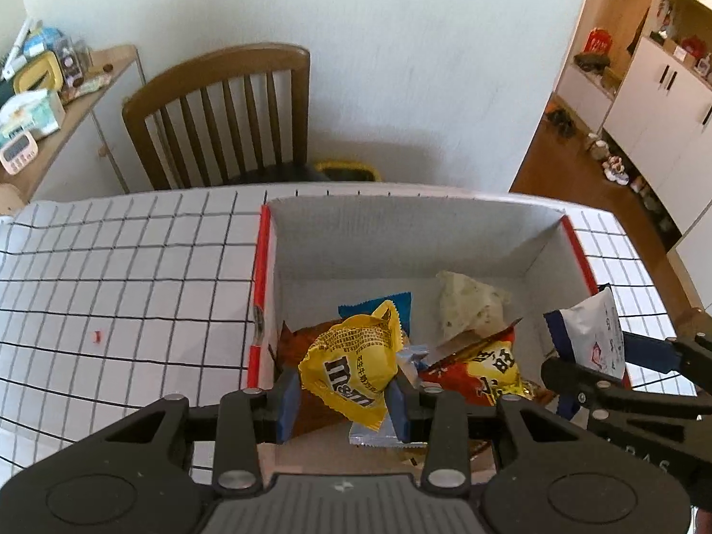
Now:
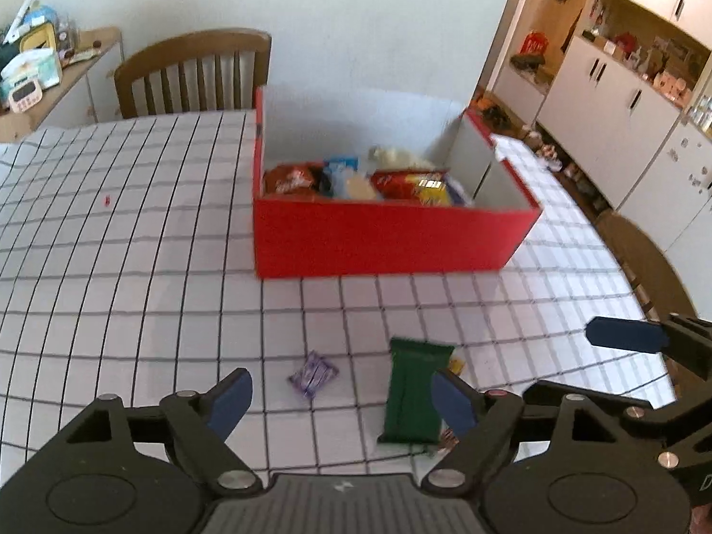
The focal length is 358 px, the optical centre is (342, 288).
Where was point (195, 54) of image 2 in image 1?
[220, 76]
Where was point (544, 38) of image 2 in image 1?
[607, 36]
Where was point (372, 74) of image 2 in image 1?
[430, 89]
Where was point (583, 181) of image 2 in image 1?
[650, 197]
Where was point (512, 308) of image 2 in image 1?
hidden
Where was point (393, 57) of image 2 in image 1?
[455, 69]
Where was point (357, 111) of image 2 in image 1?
[412, 225]
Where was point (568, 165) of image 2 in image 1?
[636, 179]
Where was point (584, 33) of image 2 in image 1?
[651, 35]
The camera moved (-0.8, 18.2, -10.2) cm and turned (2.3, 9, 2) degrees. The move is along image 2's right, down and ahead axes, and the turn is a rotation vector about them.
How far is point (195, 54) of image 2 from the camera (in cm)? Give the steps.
In image 1: (220, 76)
Lens distortion: too large to triangulate
Depth by eye: about 74.5 cm
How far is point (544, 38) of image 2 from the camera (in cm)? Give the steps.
In image 1: (607, 36)
Lens distortion: too large to triangulate
Depth by eye: about 209.9 cm
